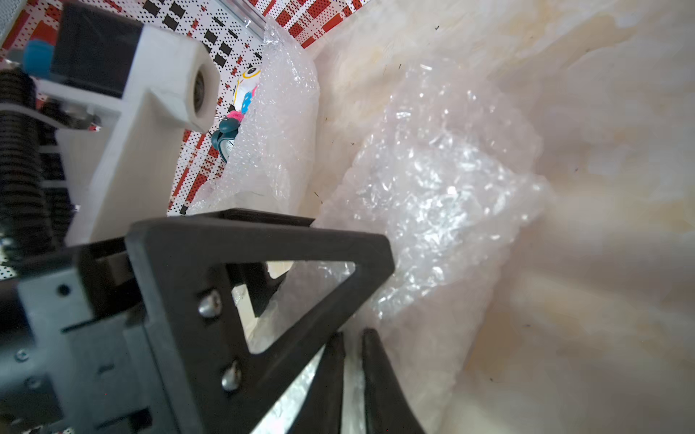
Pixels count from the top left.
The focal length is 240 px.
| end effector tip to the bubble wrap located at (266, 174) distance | 22.3 centimeters |
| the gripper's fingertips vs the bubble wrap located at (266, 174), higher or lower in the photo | lower |
